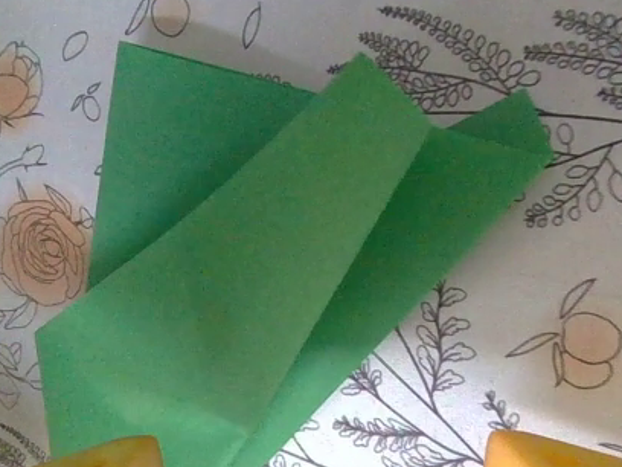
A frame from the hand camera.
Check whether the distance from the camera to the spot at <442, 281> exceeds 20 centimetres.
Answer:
no
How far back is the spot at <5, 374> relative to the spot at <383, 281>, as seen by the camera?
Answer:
around 4.9 centimetres
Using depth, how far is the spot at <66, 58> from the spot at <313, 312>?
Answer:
around 8.0 centimetres
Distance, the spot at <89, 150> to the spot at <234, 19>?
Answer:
around 4.5 centimetres
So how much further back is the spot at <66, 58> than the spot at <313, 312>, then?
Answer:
around 2.6 centimetres
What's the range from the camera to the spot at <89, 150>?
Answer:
around 13.3 centimetres
